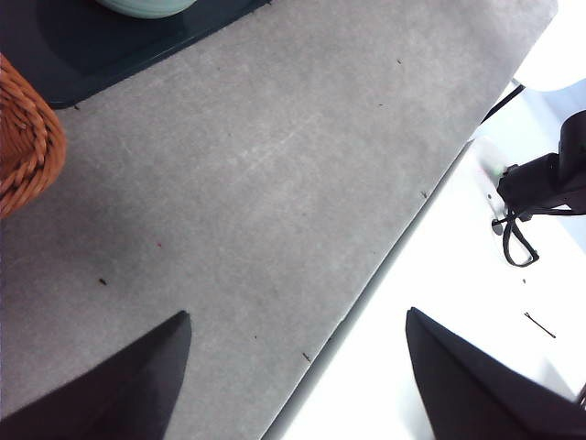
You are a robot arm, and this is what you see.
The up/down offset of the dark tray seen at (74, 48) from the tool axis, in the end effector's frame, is 3.2 inches up.
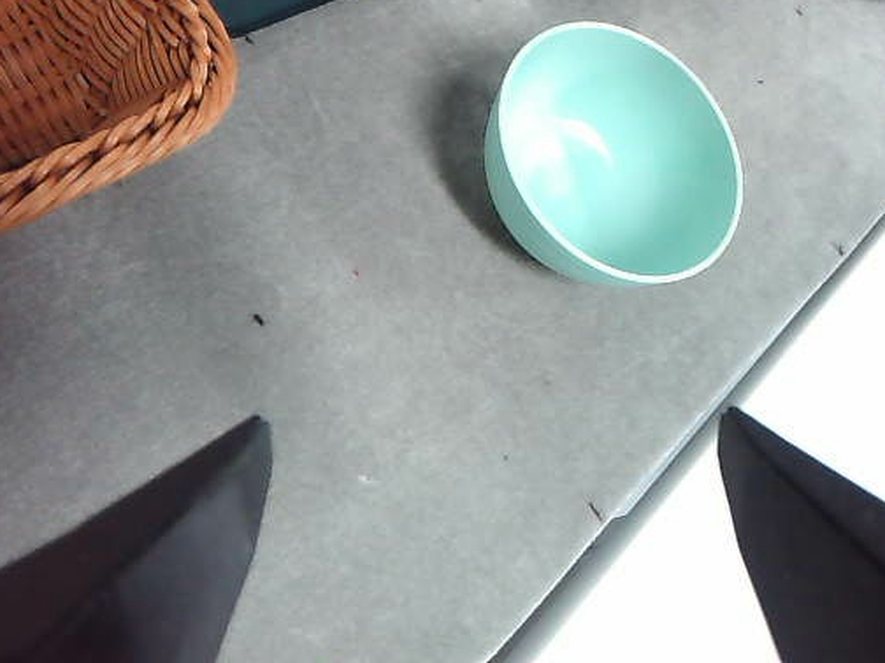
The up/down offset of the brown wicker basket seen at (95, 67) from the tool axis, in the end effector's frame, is 1.1 inches up.
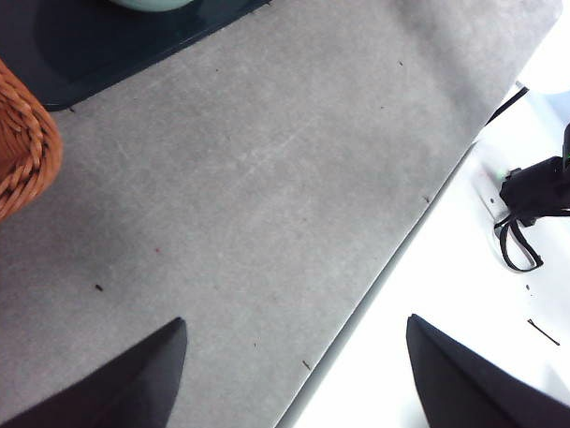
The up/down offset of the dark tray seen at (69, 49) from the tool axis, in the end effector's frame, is 3.2 inches up.
